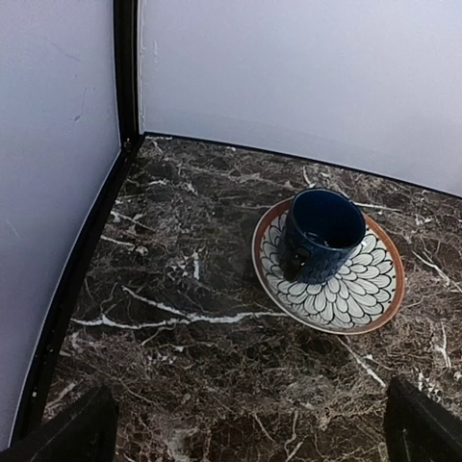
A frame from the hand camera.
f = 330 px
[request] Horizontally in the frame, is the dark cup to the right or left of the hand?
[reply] Right.
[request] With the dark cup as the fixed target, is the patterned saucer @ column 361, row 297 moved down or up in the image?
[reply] Up.
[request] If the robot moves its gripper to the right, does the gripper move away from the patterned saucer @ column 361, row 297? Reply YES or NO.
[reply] NO.
